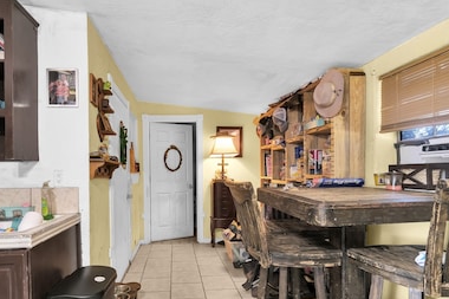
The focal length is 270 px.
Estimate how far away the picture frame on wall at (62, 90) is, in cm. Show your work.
Endpoints: (62, 69), (62, 106)
True size ≈ 24.6 cm
Size in the image = 106 − 69 = 37 px
Distance from the camera = focal length × true size / size in the image = 270 × 24.6 / 37 = 179.5 cm
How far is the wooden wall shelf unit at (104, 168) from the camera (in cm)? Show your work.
Endpoints: (89, 166), (119, 166)
True size ≈ 22.1 cm
Size in the image = 119 − 89 = 30 px
Distance from the camera = focal length × true size / size in the image = 270 × 22.1 / 30 = 198.9 cm
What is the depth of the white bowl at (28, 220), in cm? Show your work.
Endpoints: (17, 229), (43, 216)
True size ≈ 14.7 cm
Size in the image = √((43 − 17)² + (229 − 216)²) = 29 px
Distance from the camera = focal length × true size / size in the image = 270 × 14.7 / 29 = 136.9 cm
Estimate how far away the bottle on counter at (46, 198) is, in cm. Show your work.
Endpoints: (45, 181), (48, 220)
True size ≈ 23.6 cm
Size in the image = √((48 − 45)² + (220 − 181)²) = 39 px
Distance from the camera = focal length × true size / size in the image = 270 × 23.6 / 39 = 163.4 cm
